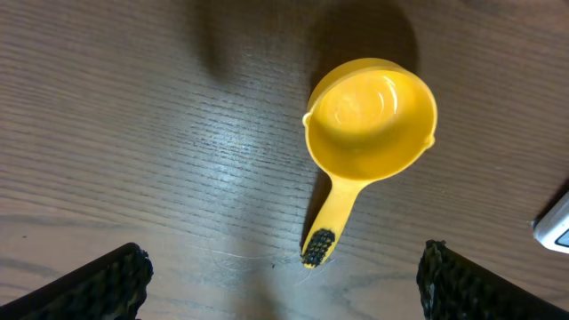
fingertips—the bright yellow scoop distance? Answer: About 10.7 centimeters.
